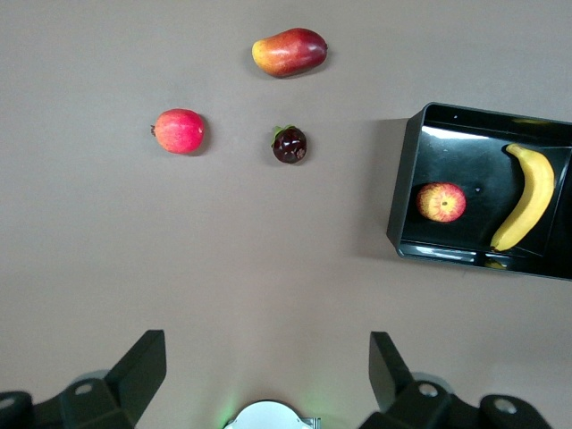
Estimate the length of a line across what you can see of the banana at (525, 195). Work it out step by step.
Physical size ≈ 16.0 cm
Edges: (518, 242), (533, 150)
Size in the image = sqrt((533 - 518)^2 + (242 - 150)^2) = 93 px
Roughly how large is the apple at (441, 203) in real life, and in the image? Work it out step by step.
Physical size ≈ 6.5 cm
Edges: (441, 182), (441, 222)
Size in the image = 222 - 182 = 40 px
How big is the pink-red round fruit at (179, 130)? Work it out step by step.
Physical size ≈ 8.2 cm
Edges: (152, 130), (203, 130)
Size in the image = 203 - 152 = 51 px
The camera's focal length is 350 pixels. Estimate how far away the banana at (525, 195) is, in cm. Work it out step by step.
Distance from the camera = focal length * physical size / size in the image = 350 * 16.0 / 93 = 60.2 cm
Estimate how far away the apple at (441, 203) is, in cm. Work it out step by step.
Distance from the camera = focal length * physical size / size in the image = 350 * 6.5 / 40 = 56.9 cm
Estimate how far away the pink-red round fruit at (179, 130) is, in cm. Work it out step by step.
Distance from the camera = focal length * physical size / size in the image = 350 * 8.2 / 51 = 56.3 cm
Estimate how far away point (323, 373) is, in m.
0.699
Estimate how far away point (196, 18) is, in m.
0.591
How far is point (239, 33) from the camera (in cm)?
59.4
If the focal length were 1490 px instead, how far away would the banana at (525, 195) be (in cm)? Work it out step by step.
Distance from the camera = focal length * physical size / size in the image = 1490 * 16.0 / 93 = 256.3 cm
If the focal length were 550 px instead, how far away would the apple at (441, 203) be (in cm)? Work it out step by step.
Distance from the camera = focal length * physical size / size in the image = 550 * 6.5 / 40 = 89.4 cm
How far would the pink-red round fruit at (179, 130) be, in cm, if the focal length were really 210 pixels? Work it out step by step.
Distance from the camera = focal length * physical size / size in the image = 210 * 8.2 / 51 = 33.8 cm
